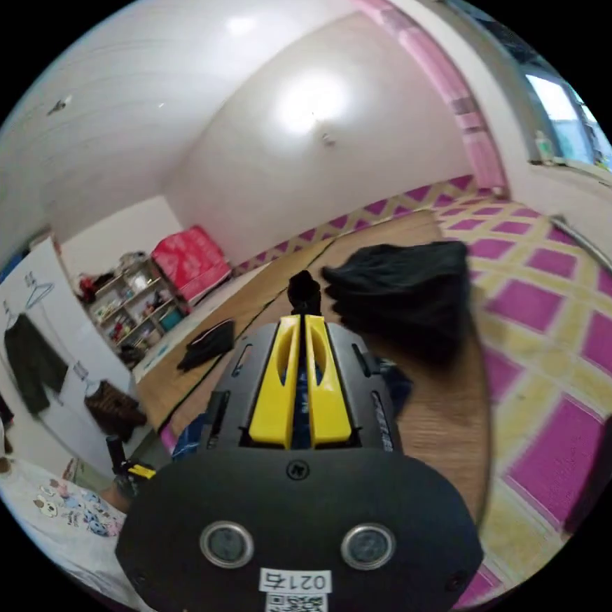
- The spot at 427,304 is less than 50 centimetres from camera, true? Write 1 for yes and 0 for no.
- 1
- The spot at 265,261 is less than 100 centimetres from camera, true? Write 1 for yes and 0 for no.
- 0
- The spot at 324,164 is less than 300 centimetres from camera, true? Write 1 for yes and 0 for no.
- 1
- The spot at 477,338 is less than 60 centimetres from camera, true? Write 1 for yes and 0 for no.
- 1
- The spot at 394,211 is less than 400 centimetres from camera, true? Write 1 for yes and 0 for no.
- 1
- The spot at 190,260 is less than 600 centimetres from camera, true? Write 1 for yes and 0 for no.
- 1
